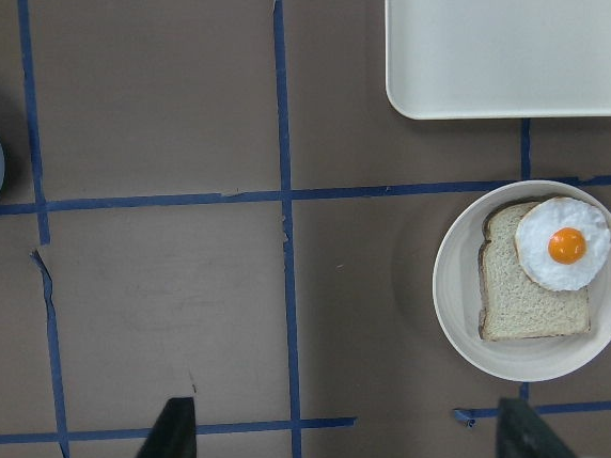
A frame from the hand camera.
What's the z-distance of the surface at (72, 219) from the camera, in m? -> About 0.488 m
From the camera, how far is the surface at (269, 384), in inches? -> About 20.1 in
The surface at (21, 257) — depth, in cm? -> About 49.0 cm
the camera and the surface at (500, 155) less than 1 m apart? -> Yes
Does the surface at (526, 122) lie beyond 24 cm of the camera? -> Yes
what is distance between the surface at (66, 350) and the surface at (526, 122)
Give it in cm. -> About 51.5 cm
